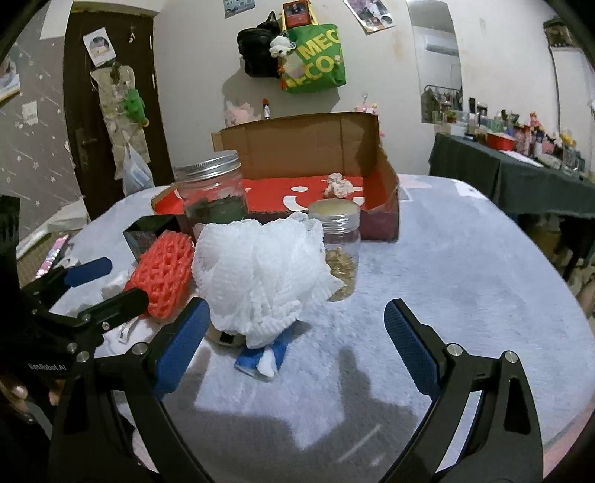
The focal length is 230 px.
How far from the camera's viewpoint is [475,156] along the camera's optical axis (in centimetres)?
66.9

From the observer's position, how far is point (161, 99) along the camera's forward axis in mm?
1274

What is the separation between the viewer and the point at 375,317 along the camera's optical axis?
0.168 meters

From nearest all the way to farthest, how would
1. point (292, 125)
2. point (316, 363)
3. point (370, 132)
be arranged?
1. point (316, 363)
2. point (370, 132)
3. point (292, 125)

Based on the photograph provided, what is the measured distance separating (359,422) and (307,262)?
104 millimetres

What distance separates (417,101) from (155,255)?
141.4 centimetres

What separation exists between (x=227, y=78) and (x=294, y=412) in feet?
5.171

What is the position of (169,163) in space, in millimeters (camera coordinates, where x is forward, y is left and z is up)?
(1514, 975, 568)

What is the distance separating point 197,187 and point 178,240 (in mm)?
53

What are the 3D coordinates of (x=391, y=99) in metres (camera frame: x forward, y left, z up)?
(1.045, -0.543, 0.777)

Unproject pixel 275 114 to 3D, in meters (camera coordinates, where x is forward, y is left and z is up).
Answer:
(1.234, 0.119, 0.735)

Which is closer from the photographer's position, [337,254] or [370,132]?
[337,254]

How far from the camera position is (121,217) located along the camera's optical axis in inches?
18.11

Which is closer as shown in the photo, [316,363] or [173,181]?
[316,363]

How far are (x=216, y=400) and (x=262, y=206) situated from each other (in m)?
0.307

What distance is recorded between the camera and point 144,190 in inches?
24.32

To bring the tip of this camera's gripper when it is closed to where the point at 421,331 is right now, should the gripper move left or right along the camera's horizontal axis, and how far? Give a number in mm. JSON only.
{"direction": "right", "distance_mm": 50}

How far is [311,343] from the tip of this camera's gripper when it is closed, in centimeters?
5.1

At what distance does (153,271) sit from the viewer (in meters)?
0.153

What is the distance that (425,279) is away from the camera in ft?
0.633

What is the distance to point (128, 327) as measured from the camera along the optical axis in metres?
0.161

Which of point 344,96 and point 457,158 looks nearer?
point 457,158

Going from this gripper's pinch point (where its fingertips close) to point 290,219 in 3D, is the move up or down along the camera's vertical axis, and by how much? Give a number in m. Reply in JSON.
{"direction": "up", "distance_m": 0.047}

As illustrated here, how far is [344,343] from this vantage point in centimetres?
15.2

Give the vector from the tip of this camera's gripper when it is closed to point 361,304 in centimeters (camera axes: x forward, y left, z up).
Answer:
(5.3, -5.4, -2.0)

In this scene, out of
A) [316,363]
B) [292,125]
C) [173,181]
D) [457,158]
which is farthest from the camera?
[173,181]

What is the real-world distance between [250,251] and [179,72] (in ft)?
5.708
